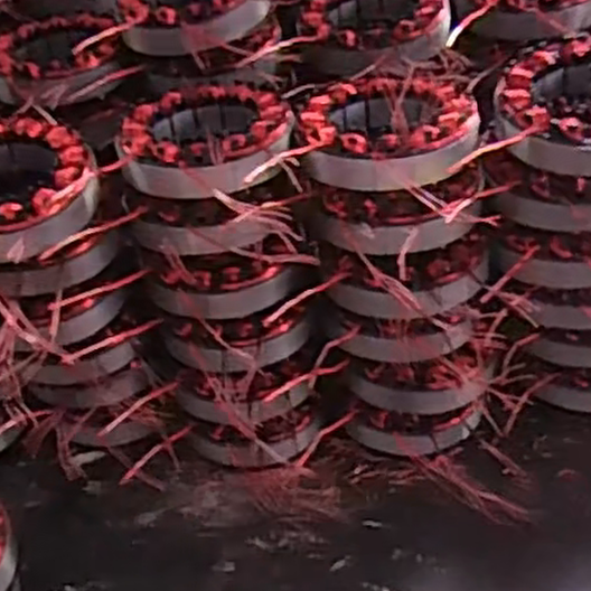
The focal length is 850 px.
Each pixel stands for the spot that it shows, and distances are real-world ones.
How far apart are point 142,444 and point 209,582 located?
9.4 centimetres

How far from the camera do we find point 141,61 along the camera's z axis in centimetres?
49.6

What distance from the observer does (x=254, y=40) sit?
1.635 feet

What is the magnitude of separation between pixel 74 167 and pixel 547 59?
24.1 centimetres

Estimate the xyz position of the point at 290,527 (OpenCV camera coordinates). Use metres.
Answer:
(-0.003, 0.125, 0.452)

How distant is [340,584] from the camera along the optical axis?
0.42m

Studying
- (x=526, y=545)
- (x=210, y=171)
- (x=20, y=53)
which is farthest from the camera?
(x=20, y=53)

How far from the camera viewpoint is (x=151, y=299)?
17.62 inches

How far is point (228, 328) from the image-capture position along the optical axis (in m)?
0.44

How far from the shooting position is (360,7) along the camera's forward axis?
0.53m

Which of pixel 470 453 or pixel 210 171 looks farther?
pixel 470 453

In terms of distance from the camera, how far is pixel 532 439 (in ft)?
1.60

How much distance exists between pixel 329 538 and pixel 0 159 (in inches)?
10.21

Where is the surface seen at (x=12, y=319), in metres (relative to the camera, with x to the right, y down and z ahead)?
(-0.127, 0.011, 0.379)

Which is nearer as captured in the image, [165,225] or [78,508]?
[165,225]

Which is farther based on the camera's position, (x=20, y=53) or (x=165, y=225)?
(x=20, y=53)

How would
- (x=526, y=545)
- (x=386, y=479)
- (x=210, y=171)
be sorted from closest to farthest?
(x=210, y=171) < (x=526, y=545) < (x=386, y=479)

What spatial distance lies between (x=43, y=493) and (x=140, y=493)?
5.9cm

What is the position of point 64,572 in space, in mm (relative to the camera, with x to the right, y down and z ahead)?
(-122, 147, 441)

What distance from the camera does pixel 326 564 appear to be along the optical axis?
17.06 inches

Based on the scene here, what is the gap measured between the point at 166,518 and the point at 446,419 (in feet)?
0.54

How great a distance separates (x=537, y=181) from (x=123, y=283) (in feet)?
0.70

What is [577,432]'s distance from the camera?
0.49 m
